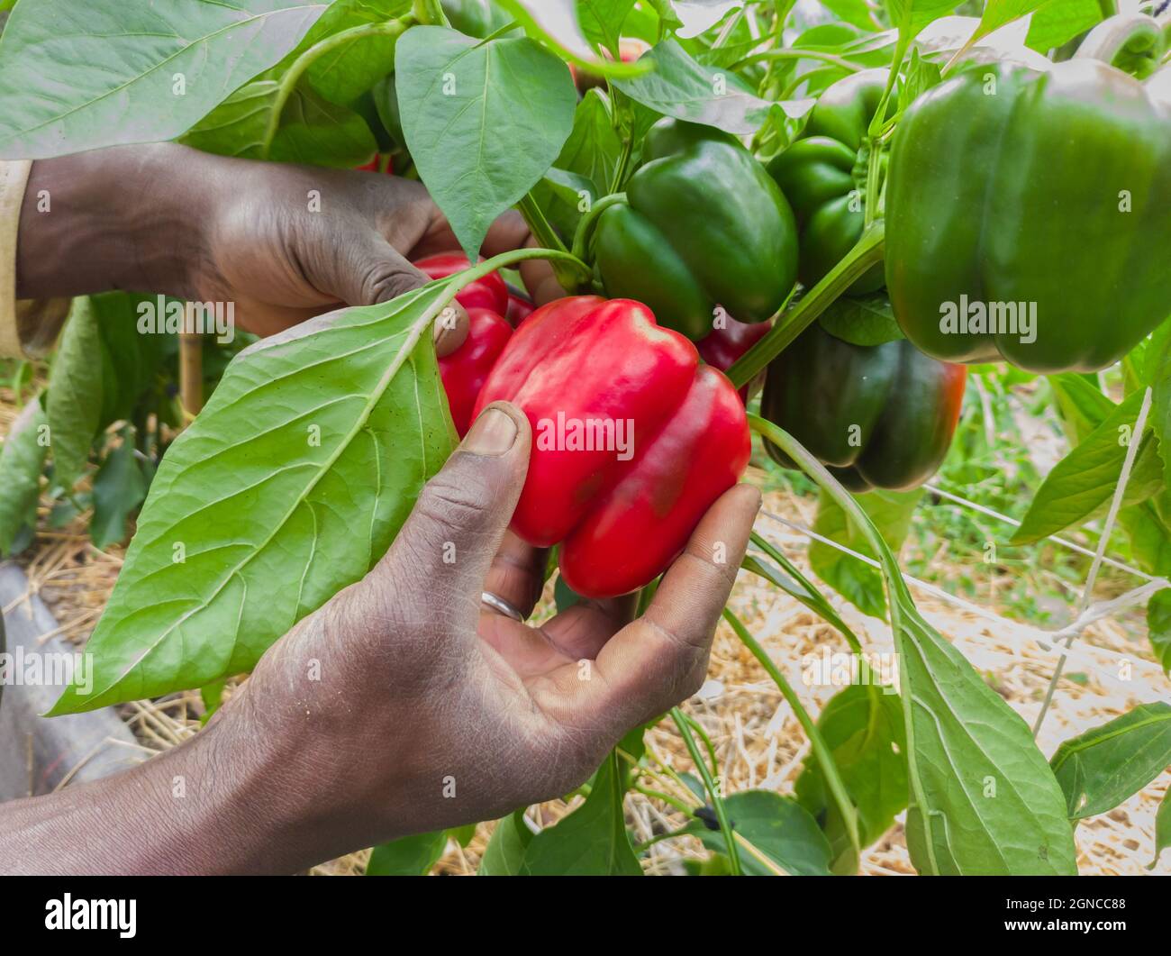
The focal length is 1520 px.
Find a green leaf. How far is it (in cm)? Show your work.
Position in the image: (957, 738)
Endpoints: (753, 414), (1023, 872)
Size in pixels = sqrt((1023 - 753)^2 + (872 - 414)^2) = 532 px
Physical size ≈ 15.5 cm
Depth = focal length * physical size / size in pixels = 1520 * 15.5 / 532 = 44.3 cm
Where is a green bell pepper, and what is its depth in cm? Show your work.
Position in the image: (831, 177)
Endpoints: (820, 280), (848, 77)
Size in pixels = sqrt((848 - 820)^2 + (280 - 77)^2) = 205 px
Physical size ≈ 6.6 cm
Depth = focal length * physical size / size in pixels = 1520 * 6.6 / 205 = 48.9 cm
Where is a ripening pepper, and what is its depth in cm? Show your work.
Position in the image: (616, 440)
Endpoints: (588, 296), (642, 585)
Size in pixels = sqrt((642 - 588)^2 + (585 - 296)^2) = 294 px
Physical size ≈ 8.9 cm
Depth = focal length * physical size / size in pixels = 1520 * 8.9 / 294 = 46.0 cm
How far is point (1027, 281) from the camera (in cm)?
41.7
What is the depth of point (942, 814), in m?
0.442
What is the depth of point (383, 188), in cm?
52.2
